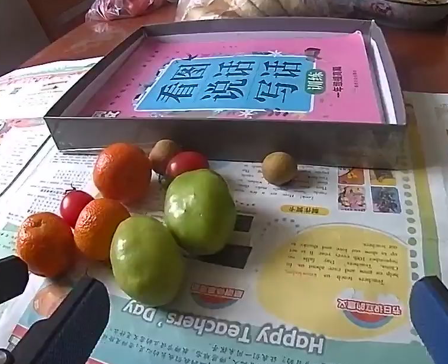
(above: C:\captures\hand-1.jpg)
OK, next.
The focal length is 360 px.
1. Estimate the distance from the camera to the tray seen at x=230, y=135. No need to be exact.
0.26 meters
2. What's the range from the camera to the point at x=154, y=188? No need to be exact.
0.27 meters
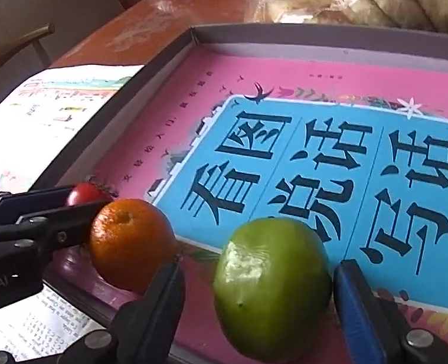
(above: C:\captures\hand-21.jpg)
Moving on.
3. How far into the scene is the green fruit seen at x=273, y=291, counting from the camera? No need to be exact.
0.11 meters
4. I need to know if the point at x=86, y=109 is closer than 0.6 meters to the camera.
Yes
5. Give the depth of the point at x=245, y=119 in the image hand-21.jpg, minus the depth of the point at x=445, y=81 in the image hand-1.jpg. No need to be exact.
-0.11 meters
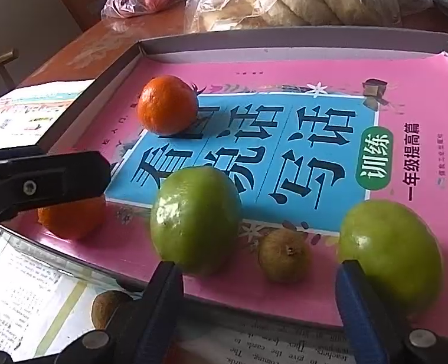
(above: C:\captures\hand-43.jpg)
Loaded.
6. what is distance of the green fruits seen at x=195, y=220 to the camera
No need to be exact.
0.15 meters
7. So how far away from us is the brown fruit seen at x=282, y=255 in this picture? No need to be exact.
0.15 meters
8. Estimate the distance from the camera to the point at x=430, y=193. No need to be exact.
0.17 meters
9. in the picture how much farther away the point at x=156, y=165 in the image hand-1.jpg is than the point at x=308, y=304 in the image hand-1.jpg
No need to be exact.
0.08 meters
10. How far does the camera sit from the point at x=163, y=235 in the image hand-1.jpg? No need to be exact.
0.19 meters
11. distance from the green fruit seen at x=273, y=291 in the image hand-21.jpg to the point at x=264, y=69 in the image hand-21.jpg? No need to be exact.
0.20 meters
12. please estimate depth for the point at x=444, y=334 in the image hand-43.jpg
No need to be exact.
0.12 meters
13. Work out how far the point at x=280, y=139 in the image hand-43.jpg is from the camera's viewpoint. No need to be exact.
0.23 meters
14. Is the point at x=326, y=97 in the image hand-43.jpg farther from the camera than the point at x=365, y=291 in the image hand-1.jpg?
Yes
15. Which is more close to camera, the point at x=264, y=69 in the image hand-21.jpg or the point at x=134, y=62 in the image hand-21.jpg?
The point at x=264, y=69 in the image hand-21.jpg
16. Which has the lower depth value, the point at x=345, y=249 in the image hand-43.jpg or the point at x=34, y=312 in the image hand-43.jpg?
The point at x=345, y=249 in the image hand-43.jpg
